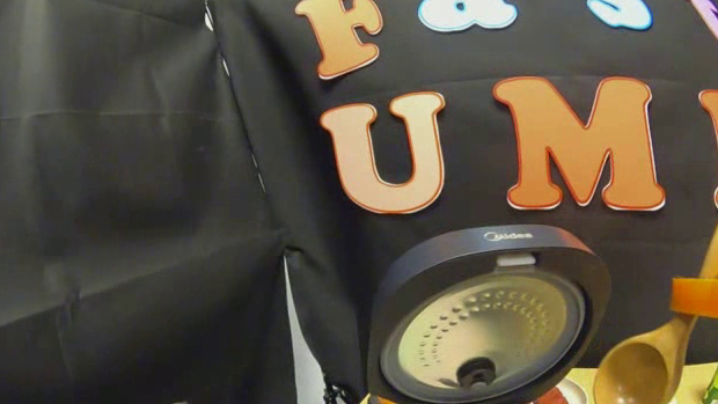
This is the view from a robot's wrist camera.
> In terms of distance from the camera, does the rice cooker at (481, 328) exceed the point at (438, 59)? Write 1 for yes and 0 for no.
0
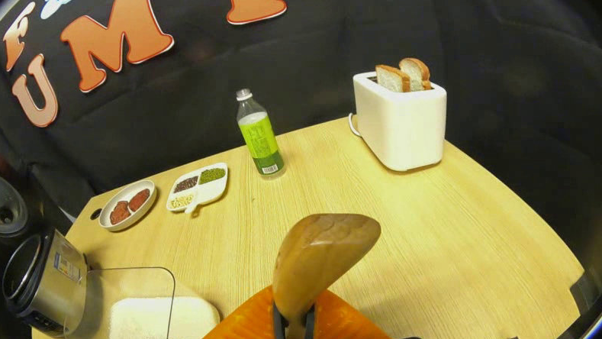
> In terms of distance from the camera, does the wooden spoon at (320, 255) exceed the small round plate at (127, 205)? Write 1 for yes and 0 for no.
0
